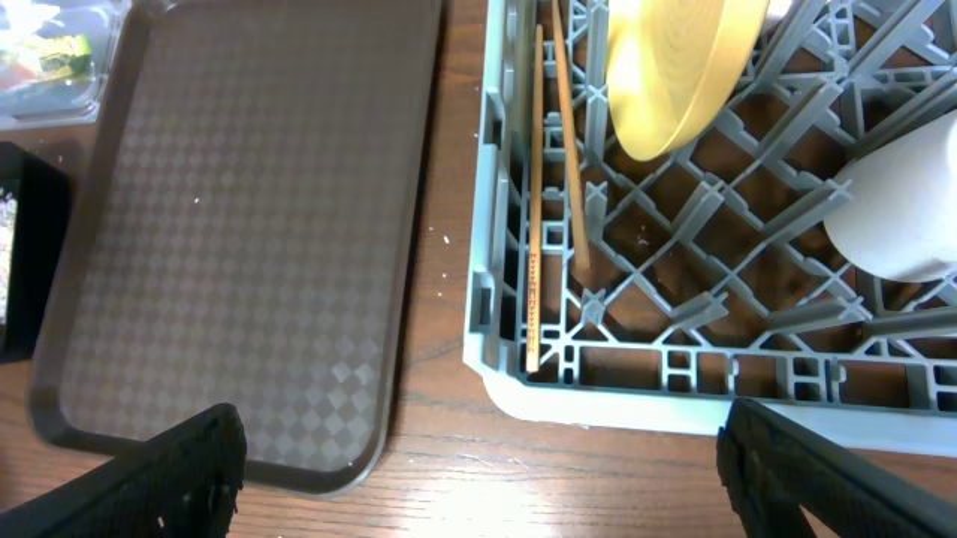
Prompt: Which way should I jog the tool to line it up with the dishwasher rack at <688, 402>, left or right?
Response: right

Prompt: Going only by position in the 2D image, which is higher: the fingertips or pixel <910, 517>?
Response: the fingertips

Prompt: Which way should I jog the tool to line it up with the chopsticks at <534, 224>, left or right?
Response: right

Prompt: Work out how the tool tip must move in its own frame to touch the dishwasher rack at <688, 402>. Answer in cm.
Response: 11.8 right, then 10.8 down, then 14.1 forward

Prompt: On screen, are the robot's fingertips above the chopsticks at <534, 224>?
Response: no

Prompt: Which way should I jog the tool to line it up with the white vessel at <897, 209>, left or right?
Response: right

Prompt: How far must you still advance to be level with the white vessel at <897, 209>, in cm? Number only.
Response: 15.0

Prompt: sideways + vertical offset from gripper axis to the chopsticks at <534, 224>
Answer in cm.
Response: 3.8 right, then 3.6 down

